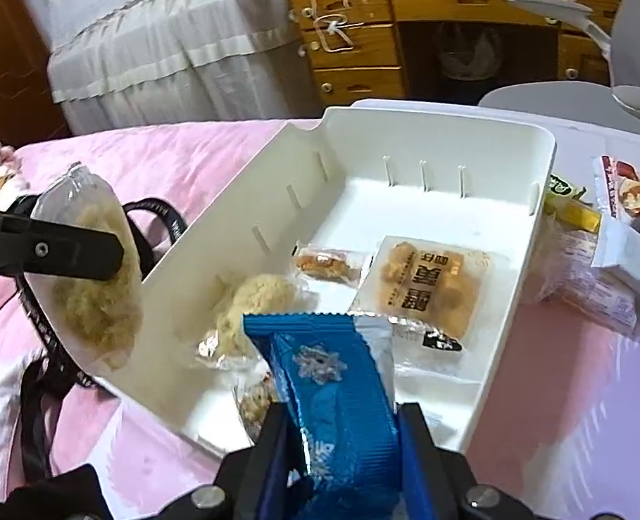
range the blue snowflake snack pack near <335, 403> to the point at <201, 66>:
165 cm
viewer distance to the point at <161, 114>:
173 cm
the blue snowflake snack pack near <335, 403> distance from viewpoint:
11 cm
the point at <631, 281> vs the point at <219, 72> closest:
The point at <631, 281>
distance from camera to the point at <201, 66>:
149 cm
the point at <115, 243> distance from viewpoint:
16 cm
